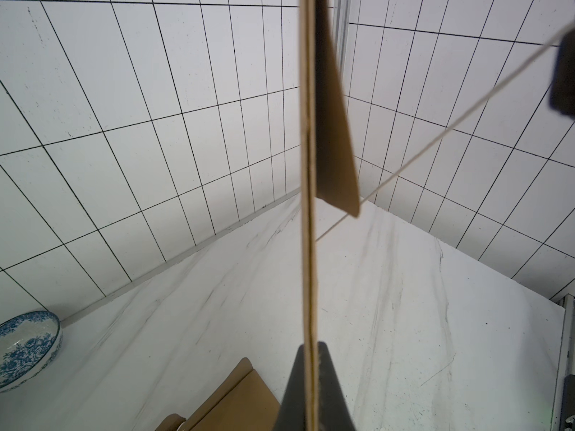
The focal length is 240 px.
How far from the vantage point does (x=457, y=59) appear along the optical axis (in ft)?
1.61

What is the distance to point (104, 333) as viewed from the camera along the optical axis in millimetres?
462

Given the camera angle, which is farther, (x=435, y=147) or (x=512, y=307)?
(x=435, y=147)

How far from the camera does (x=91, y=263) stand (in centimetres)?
50.4

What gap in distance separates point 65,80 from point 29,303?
369 millimetres

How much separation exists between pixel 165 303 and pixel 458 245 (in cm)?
74.9

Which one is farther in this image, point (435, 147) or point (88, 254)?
point (435, 147)

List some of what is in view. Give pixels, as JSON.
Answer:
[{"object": "white string", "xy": [470, 111]}]

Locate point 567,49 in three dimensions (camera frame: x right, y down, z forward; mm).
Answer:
(127, -71, 101)

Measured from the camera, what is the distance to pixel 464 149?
54.8cm

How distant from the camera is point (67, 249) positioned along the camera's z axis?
0.47m

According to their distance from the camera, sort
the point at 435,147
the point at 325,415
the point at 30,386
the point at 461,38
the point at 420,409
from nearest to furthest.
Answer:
the point at 325,415 → the point at 420,409 → the point at 30,386 → the point at 461,38 → the point at 435,147

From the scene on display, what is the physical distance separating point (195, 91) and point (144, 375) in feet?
1.58

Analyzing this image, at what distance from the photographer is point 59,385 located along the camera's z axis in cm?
40.3

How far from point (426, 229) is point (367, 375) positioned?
1.552 feet

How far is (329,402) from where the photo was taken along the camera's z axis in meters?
0.07

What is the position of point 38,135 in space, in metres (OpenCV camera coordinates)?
(-0.358, -0.108, 0.376)

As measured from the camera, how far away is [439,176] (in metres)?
0.62
